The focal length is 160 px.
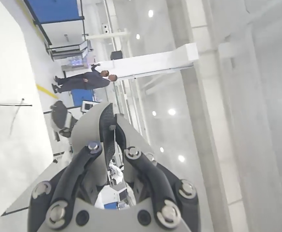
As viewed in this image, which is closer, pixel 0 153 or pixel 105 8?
pixel 0 153

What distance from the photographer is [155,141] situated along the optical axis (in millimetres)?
4632

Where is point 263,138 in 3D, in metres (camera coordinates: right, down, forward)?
(1.841, 0.331, 2.608)

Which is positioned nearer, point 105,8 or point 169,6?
point 169,6

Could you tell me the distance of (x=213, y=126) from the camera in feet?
9.71

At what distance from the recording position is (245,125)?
2810 millimetres

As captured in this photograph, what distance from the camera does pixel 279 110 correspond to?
235.6cm

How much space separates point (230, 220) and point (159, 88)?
3.03m

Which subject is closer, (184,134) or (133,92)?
(184,134)

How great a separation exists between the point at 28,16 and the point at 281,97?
13.331ft

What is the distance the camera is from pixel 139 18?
3902mm

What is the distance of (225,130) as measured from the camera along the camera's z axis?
302.9cm

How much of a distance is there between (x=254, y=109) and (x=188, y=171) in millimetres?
1869

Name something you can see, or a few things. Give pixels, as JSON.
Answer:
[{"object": "zip tie", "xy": [13, 104]}]

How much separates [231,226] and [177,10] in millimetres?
4231

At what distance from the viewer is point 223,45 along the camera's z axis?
9.344ft

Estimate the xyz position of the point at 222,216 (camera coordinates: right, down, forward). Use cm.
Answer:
(161.2, 201.6, 330.6)

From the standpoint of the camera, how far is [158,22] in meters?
3.33
